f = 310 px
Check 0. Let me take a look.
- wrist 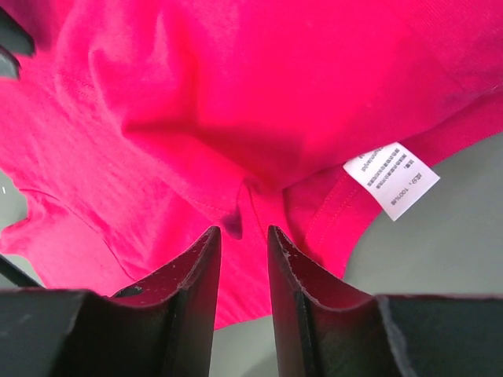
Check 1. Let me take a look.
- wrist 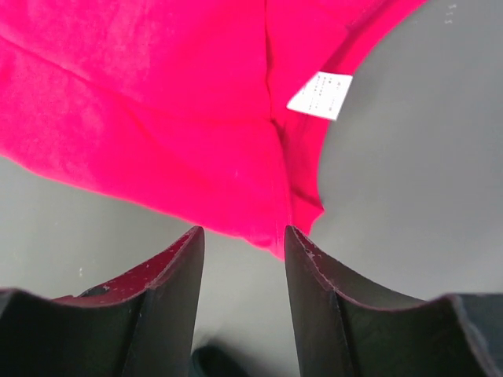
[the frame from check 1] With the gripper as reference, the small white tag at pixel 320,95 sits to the right.
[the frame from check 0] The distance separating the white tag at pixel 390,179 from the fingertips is 7 cm.
